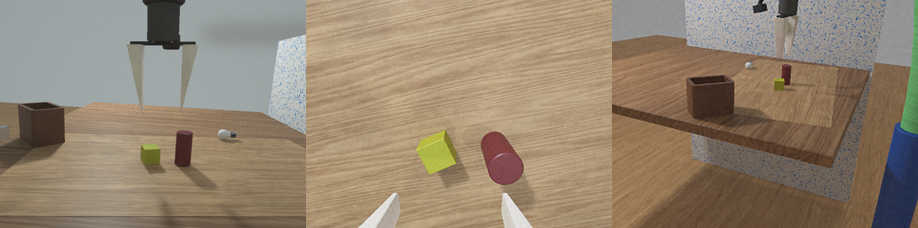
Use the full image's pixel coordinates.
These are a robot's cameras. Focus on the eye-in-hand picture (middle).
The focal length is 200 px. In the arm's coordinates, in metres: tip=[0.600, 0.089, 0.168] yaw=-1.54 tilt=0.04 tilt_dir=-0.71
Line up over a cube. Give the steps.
Cube: at (437, 152)
Where the gripper would land: (453, 157)
Error right in the image ≈ -0.016 m
Error up in the image ≈ 0.006 m
Image right, in the arm's axes = (cos(yaw), sin(yaw)) = (cos(-1.54), sin(-1.54)) = (0.031, -1.000)
Image up, in the arm's axes = (-sin(yaw), cos(yaw)) = (1.000, 0.031)
Move = error right × image right + error up × image up = -0.016 × (0.031, -1.000) + 0.006 × (1.000, 0.031) = (0.006, 0.016) m
New position = tip + move = (0.600, 0.089) + (0.006, 0.016) = (0.606, 0.105) m
Distance to move = √(0.006² + 0.016²) = 0.017 m
Lined up already (within 0.02 m)? 0.017 < 0.02, so yes
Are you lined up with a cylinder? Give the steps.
Cylinder: at (501, 159)
Where the gripper would land: (453, 157)
Error right in the image ≈ 0.043 m
Error up in the image ≈ 0.014 m
Image right, in the arm's axes = (cos(yaw), sin(yaw)) = (cos(-1.54), sin(-1.54)) = (0.031, -1.000)
Image up, in the arm's axes = (-sin(yaw), cos(yaw)) = (1.000, 0.031)
Move = error right × image right + error up × image up = 0.043 × (0.031, -1.000) + 0.014 × (1.000, 0.031) = (0.015, -0.043) m
New position = tip + move = (0.600, 0.089) + (0.015, -0.043) = (0.615, 0.046) m
Distance to move = √(0.015² + (-0.043)²) = 0.046 m
Lined up (within 0.02 m)? 0.046 ≥ 0.02, so no
